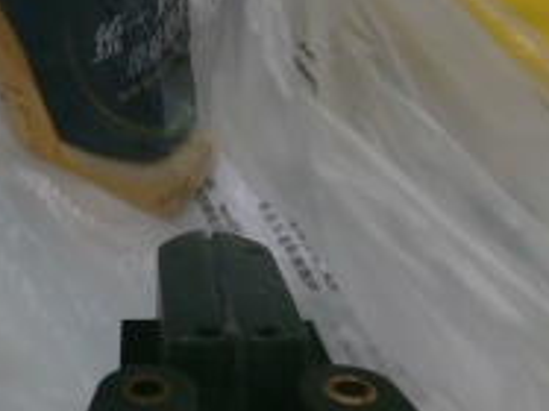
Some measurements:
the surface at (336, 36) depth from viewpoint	220 mm
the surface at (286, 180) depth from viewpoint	197 mm
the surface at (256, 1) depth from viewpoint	223 mm
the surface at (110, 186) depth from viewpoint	169 mm
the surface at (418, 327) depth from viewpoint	177 mm
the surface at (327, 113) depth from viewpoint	208 mm
